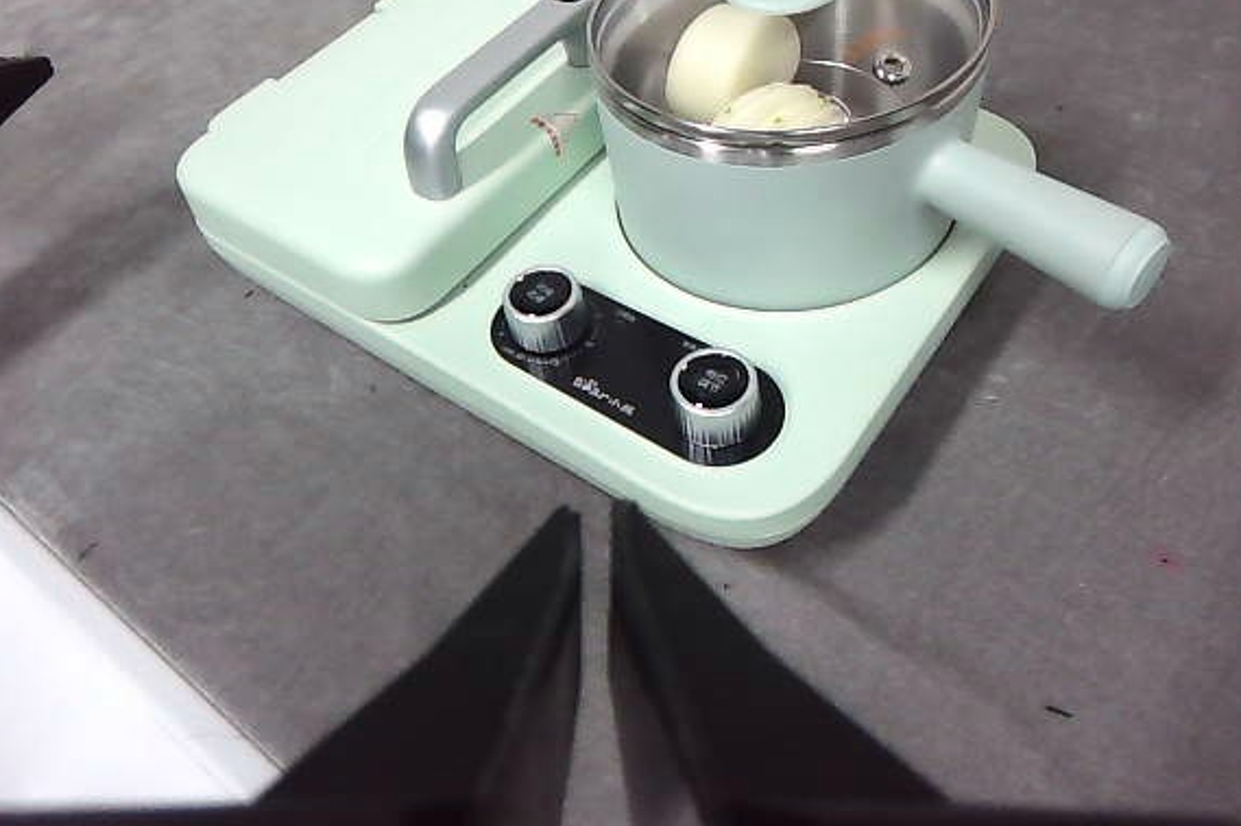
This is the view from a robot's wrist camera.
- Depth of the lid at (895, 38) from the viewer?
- 0.410 metres.
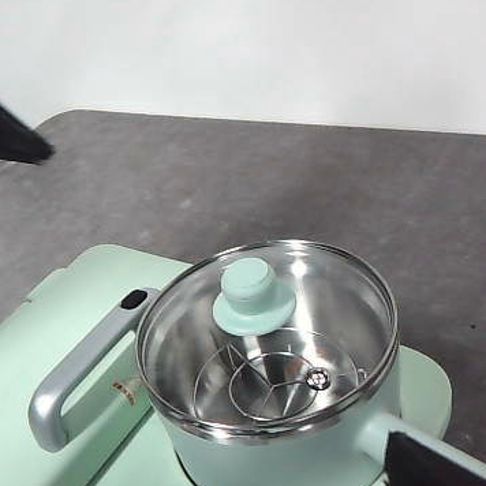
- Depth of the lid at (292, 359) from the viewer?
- 0.377 metres.
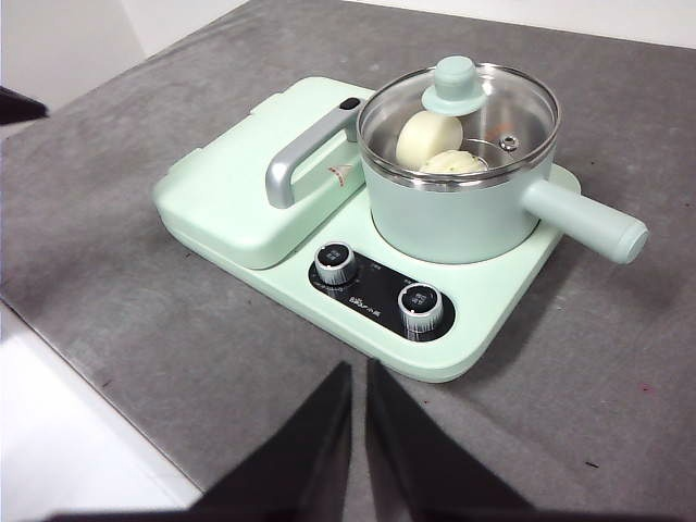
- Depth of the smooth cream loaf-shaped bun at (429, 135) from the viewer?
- 0.410 metres.
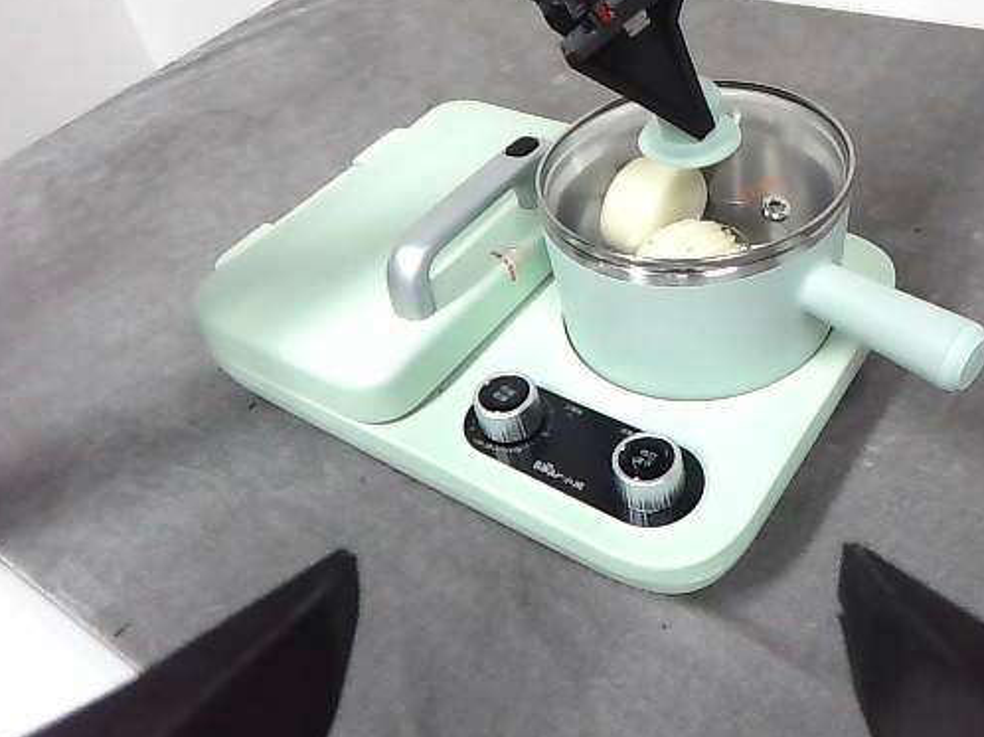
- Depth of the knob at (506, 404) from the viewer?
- 0.443 metres.
